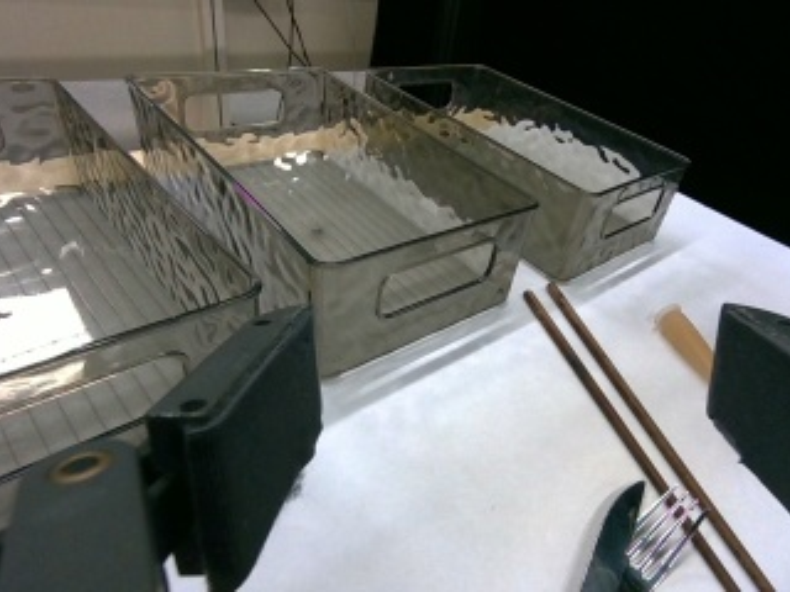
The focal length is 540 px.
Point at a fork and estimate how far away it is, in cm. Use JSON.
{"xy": [667, 524], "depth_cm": 25.4}
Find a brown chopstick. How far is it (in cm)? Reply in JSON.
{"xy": [690, 482], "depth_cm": 27.3}
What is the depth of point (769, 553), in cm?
25.1
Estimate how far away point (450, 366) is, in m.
0.311
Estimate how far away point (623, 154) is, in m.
0.491
